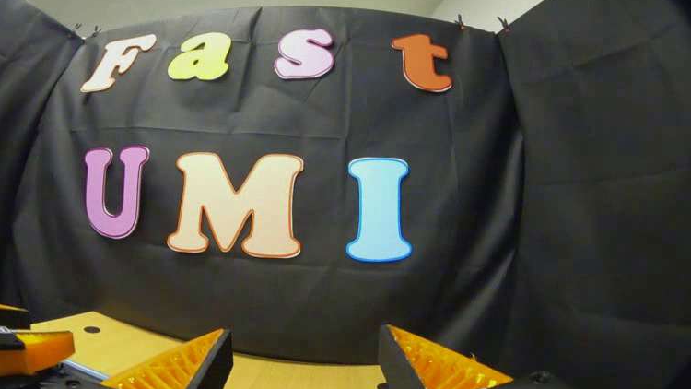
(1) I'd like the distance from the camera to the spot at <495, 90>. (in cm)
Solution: 89.4 centimetres
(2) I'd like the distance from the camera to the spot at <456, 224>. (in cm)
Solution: 78.9 centimetres
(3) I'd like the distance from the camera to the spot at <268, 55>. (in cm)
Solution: 84.5 centimetres
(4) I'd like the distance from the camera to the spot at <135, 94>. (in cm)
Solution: 76.2 centimetres
